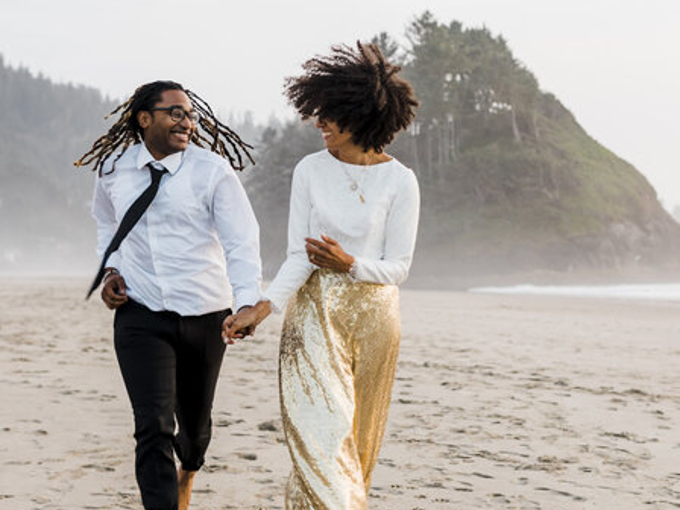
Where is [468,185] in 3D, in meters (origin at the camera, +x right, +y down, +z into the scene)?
(9.02, -4.90, 71.36)

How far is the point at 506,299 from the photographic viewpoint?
34.7m

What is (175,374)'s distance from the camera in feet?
14.2

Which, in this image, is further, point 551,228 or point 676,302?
point 551,228

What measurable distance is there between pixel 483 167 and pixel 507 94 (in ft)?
25.7

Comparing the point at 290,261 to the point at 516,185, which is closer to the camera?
the point at 290,261

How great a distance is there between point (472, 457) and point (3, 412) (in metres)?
4.10

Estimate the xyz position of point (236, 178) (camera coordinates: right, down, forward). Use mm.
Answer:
(-466, -344, 4466)

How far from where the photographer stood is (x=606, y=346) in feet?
51.3

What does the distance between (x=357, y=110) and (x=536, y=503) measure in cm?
271

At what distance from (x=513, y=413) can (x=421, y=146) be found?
6881 cm

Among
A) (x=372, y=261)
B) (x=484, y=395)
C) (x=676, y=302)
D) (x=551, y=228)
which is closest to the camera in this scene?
(x=372, y=261)

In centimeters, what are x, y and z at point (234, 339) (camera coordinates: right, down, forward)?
(-45, 35, 422)

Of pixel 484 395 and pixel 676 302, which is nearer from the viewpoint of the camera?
pixel 484 395

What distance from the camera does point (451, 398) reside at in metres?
9.76

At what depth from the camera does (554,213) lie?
67.7 metres

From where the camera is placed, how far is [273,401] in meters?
9.49

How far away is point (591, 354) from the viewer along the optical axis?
14.4m

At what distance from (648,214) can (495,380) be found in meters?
66.4

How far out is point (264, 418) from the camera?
28.1ft

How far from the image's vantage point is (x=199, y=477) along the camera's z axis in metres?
6.28

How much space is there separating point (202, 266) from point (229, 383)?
6.44 metres

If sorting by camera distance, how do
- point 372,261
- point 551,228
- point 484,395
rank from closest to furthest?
point 372,261, point 484,395, point 551,228
